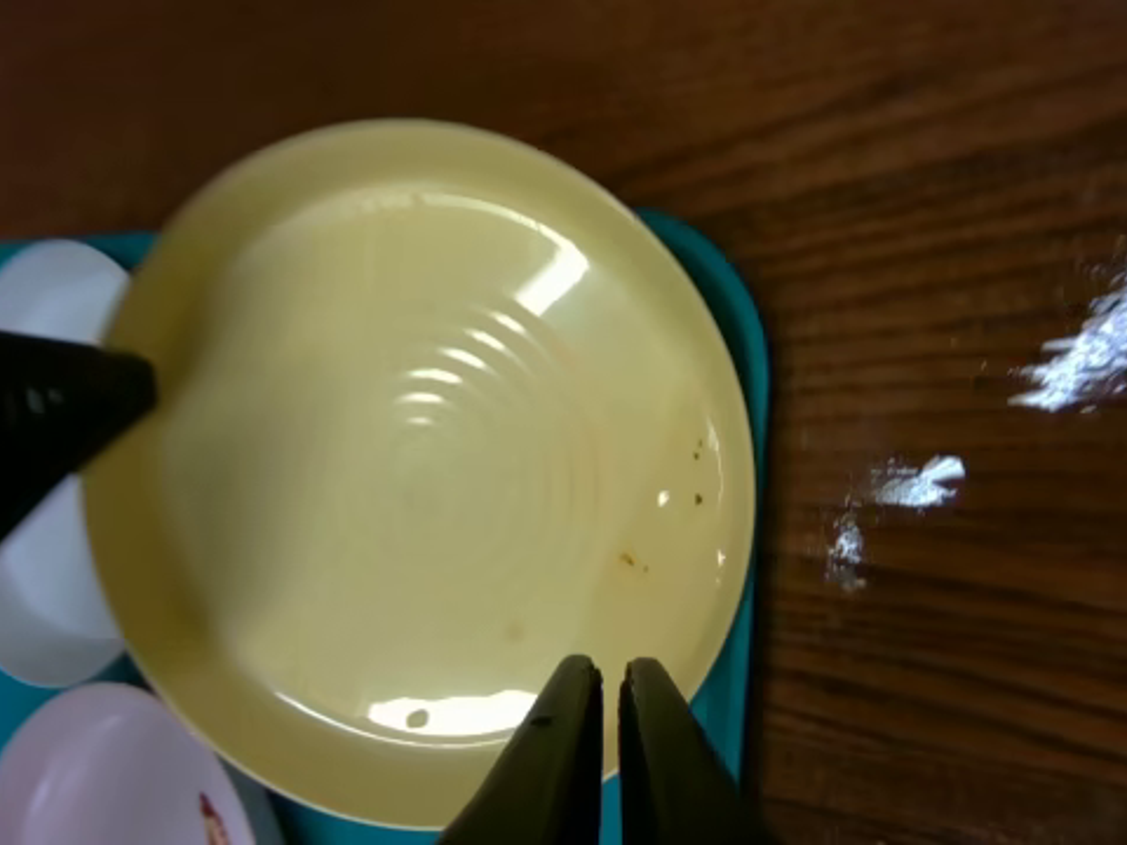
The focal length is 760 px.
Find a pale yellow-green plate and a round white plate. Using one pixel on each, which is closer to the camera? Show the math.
Pale yellow-green plate: pixel (421, 496), depth ~ 22.0 cm
Round white plate: pixel (31, 609), depth ~ 34.8 cm
Comparison: 22.0 < 34.8
Closer: pale yellow-green plate
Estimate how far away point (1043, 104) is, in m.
0.181
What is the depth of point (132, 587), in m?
0.220
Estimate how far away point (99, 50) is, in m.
0.359
